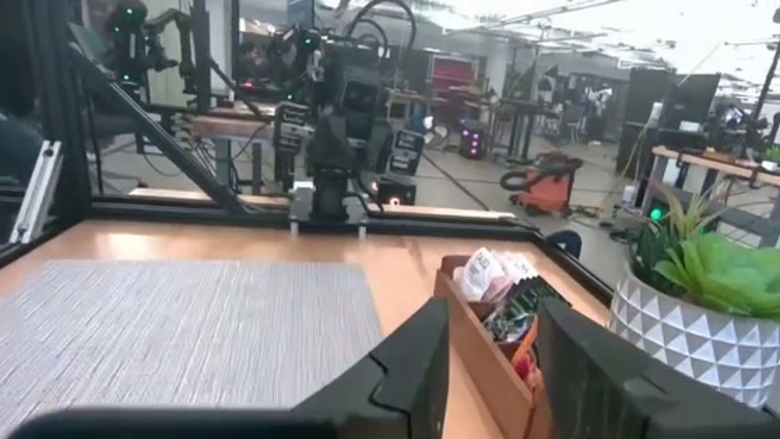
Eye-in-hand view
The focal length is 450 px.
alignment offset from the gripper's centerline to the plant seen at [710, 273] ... 7.3 inches right, 2.9 inches down
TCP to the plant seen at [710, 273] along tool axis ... 8.2 inches
